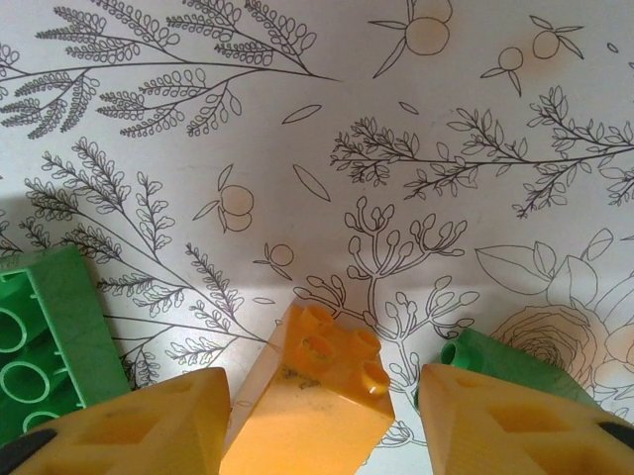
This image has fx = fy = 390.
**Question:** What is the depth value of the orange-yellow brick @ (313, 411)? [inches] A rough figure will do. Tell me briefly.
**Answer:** Seen from the camera, the orange-yellow brick @ (313, 411) lies at a depth of 3 inches.

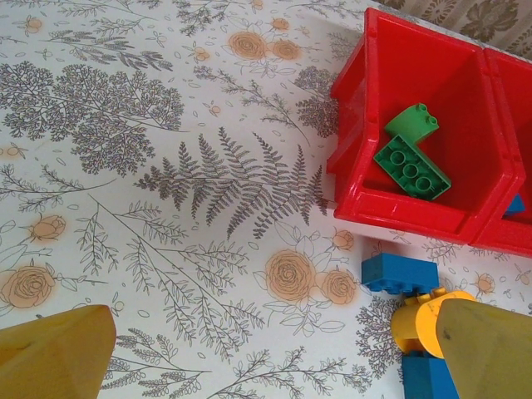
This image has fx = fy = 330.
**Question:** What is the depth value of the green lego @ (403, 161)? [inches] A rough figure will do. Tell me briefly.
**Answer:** Seen from the camera, the green lego @ (403, 161) lies at a depth of 11 inches.

